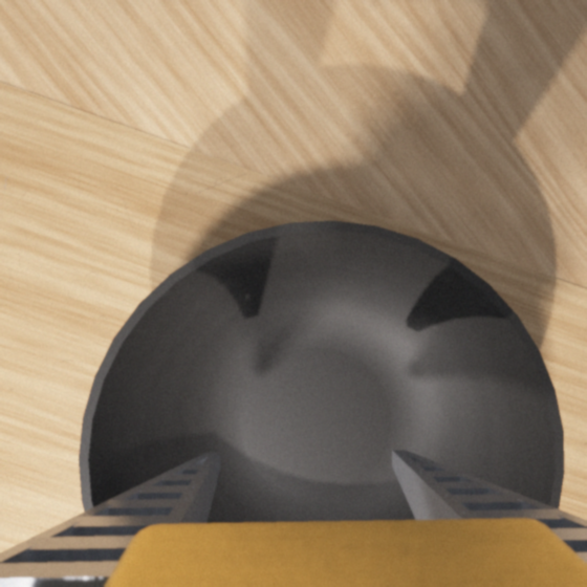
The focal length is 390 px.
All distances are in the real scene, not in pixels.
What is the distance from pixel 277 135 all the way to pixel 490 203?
0.298ft

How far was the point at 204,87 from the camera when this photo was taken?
155 millimetres

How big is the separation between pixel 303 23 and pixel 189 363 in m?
0.140

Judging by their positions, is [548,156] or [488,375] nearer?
[488,375]

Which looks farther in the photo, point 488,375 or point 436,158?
point 436,158

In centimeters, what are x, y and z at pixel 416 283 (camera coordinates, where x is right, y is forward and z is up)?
(4.3, 13.4, 0.3)

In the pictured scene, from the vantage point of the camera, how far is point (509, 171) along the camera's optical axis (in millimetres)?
158

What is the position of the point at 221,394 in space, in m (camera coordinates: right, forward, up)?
(-0.029, 0.155, -0.040)

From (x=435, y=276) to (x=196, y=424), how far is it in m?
0.105

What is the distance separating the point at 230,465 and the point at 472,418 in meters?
0.096

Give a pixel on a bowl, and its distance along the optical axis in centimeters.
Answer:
(321, 378), 15.6 centimeters

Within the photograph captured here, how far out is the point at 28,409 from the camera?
158mm

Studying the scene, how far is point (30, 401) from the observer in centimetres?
15.8

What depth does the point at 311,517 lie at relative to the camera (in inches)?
6.20

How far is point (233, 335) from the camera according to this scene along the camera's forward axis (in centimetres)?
15.0

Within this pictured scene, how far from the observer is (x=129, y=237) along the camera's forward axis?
15.6 centimetres

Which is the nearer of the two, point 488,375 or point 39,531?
point 488,375

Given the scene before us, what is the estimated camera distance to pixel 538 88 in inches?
6.18
